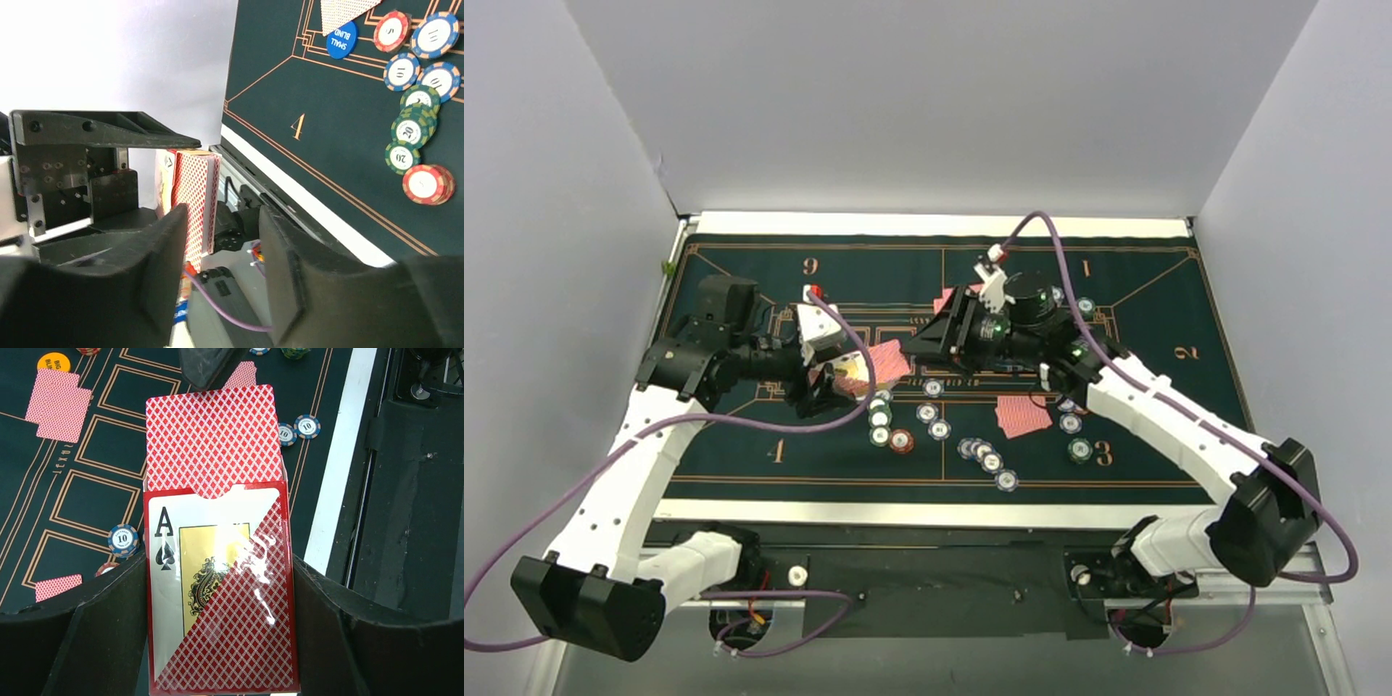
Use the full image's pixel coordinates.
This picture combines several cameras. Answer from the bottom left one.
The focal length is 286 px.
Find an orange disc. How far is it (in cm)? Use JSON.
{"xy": [54, 361], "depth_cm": 43.9}
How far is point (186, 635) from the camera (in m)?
0.114
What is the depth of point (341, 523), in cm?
40.5
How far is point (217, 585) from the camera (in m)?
0.121
